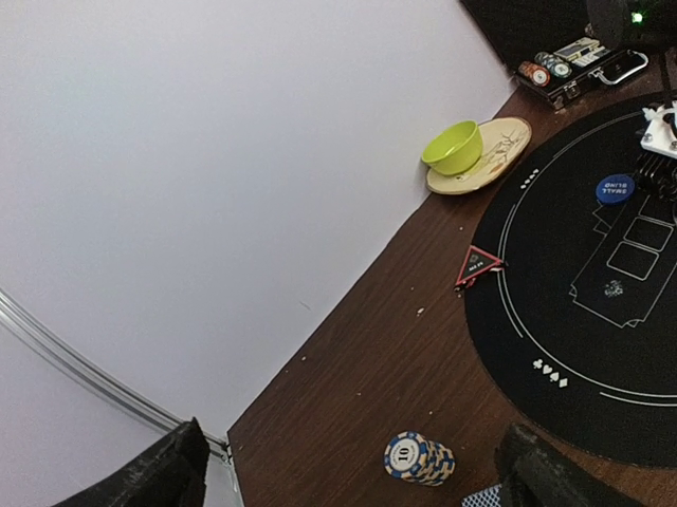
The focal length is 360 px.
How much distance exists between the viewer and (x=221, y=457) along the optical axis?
51.7 cm

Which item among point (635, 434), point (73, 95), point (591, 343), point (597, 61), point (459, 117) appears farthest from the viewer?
point (459, 117)

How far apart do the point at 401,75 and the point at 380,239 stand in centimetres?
29.2

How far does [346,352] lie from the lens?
484mm

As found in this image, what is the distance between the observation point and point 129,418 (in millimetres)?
448

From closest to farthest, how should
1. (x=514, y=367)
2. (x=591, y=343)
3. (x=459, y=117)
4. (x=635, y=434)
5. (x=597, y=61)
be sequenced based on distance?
(x=635, y=434), (x=591, y=343), (x=514, y=367), (x=597, y=61), (x=459, y=117)

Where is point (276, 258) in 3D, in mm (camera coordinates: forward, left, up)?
(540, 109, 9)

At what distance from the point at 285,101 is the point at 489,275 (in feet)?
1.24

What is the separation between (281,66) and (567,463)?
56.1cm

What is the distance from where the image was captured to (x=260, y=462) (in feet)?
1.45

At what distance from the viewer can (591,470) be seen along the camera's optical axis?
18.5cm

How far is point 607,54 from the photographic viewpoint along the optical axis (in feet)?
1.36

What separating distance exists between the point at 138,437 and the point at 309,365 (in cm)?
29.2

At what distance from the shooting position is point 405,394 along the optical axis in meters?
0.36

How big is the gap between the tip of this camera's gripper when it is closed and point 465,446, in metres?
0.23

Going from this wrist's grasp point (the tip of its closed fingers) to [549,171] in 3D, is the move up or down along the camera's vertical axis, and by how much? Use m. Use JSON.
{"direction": "up", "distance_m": 0.179}

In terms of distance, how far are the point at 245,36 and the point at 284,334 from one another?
0.47 meters

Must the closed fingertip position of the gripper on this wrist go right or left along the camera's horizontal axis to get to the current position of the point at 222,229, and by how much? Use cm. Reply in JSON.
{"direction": "left", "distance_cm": 18.4}

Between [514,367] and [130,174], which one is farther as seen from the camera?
[130,174]

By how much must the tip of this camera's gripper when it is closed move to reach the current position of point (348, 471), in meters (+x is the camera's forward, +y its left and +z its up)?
(0.246, 0.000, -0.170)

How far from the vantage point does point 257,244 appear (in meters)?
0.52

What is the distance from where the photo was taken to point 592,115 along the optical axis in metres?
0.42

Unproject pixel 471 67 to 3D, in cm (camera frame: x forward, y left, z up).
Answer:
(61.0, -24.7, 39.5)

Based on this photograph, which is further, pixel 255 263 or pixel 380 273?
pixel 380 273

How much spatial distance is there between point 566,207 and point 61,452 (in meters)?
0.65

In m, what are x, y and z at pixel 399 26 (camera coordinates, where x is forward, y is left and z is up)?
(0.535, -0.092, 0.423)

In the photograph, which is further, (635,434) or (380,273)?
(380,273)
